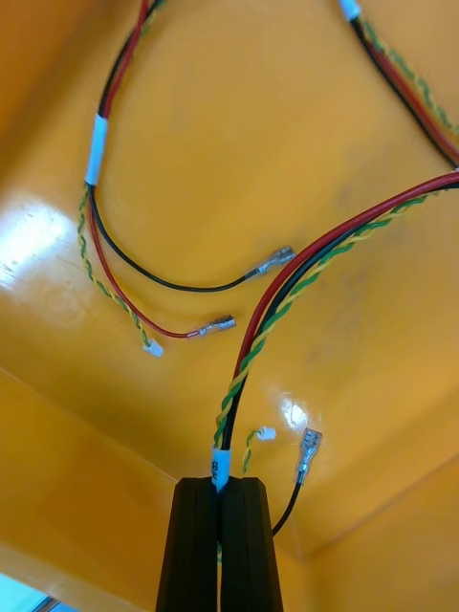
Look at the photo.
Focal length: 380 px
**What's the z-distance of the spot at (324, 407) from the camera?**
19 cm

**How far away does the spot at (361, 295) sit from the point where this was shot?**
17 cm

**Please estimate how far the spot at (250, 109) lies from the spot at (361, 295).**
9 cm

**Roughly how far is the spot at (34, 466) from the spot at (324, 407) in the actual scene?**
14 cm

